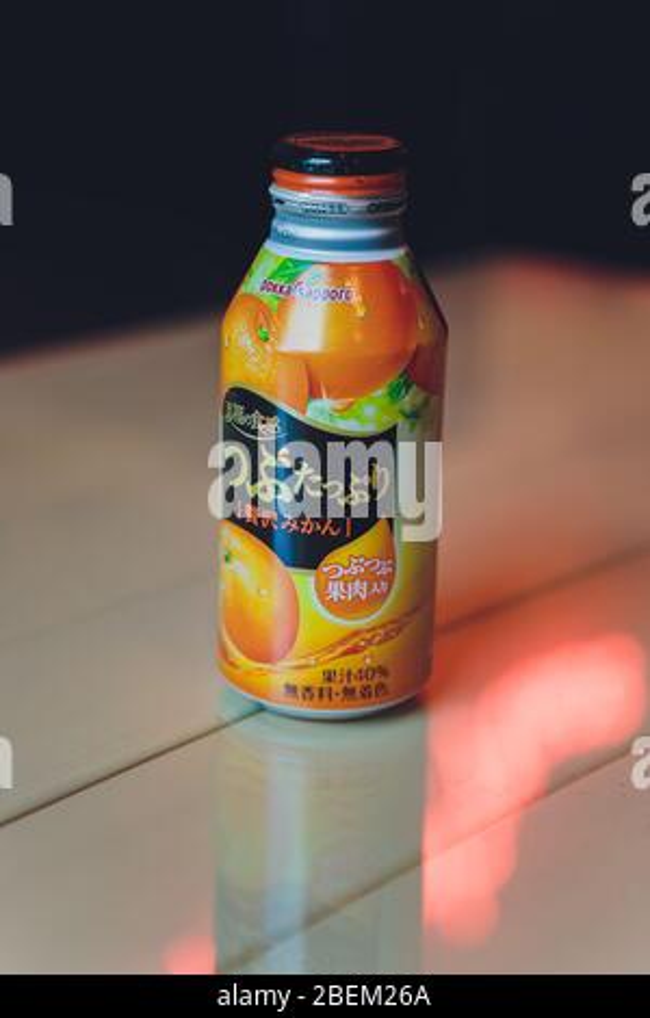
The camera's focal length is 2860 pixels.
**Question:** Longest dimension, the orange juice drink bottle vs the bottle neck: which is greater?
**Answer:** the orange juice drink bottle

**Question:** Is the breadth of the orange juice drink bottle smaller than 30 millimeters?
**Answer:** no

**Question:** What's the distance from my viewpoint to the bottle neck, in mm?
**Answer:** around 809 millimeters

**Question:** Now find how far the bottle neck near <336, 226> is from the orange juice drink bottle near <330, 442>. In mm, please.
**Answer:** around 63 millimeters

